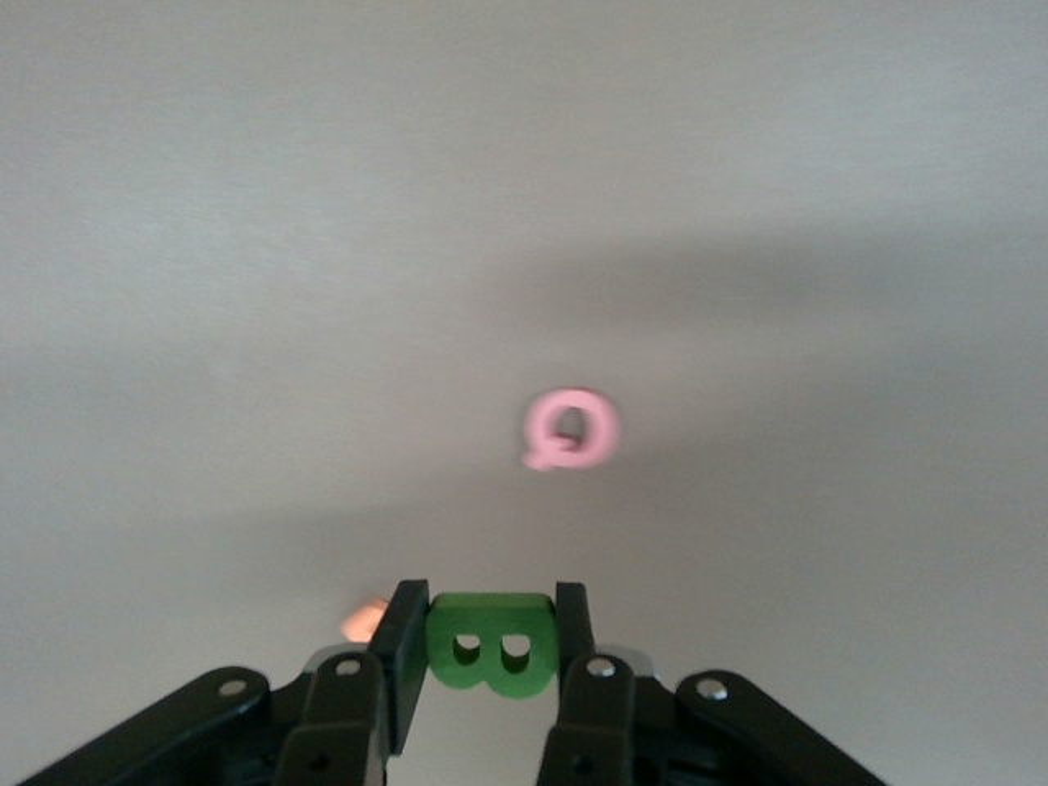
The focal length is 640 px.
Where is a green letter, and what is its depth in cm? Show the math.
Position in the image: (488, 644)
Edges: (492, 593), (492, 690)
Size in the image = 690 - 593 = 97 px
Actual size: about 2.3 cm
Depth = focal length * actual size / size in the image = 640 * 2.3 / 97 = 15.2 cm
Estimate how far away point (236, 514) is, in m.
0.265
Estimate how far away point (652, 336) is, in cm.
24.9
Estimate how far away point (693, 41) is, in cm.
22.5
